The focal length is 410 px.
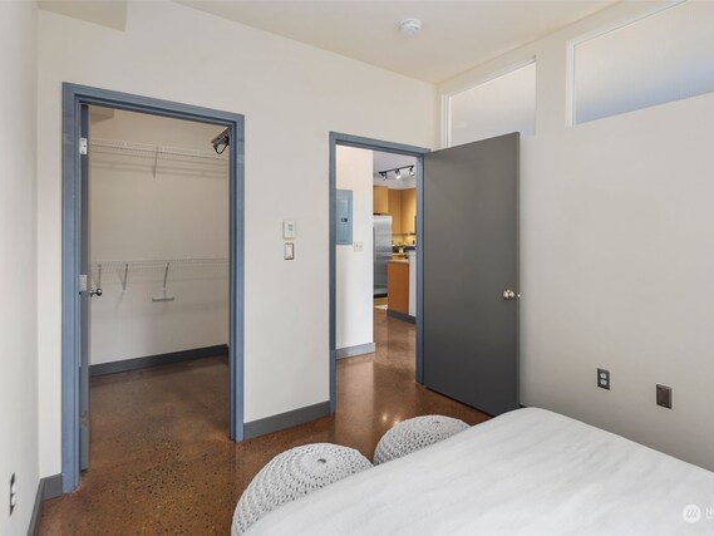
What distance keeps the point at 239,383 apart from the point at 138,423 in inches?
35.4

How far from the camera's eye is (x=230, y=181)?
2671 millimetres

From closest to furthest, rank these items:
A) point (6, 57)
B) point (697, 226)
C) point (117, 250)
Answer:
1. point (6, 57)
2. point (697, 226)
3. point (117, 250)

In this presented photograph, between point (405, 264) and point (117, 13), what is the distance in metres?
4.71

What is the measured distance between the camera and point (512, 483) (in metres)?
1.21

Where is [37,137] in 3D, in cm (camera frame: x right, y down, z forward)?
(-156, -64, 208)

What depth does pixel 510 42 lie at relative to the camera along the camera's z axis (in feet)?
9.25

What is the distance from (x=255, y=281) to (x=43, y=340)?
1118 mm

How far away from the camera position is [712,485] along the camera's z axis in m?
1.19

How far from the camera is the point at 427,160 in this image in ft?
11.5

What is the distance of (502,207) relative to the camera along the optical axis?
2.89 metres

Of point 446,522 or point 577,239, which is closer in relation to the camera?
point 446,522

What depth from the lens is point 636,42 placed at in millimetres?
2310

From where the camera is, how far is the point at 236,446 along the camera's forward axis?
2.64 m

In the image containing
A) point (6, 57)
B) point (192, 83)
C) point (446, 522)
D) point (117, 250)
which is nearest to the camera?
point (446, 522)

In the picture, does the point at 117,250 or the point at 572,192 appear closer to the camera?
the point at 572,192

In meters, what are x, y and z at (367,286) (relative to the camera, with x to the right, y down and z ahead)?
(0.12, 0.21, 4.60)

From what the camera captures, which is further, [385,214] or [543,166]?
[385,214]

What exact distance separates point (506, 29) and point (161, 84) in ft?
7.09

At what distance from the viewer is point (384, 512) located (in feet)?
3.61

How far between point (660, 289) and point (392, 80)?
241cm

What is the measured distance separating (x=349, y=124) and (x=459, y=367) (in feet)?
6.78

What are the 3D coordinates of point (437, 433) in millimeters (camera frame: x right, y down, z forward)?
(384, 787, 1943)
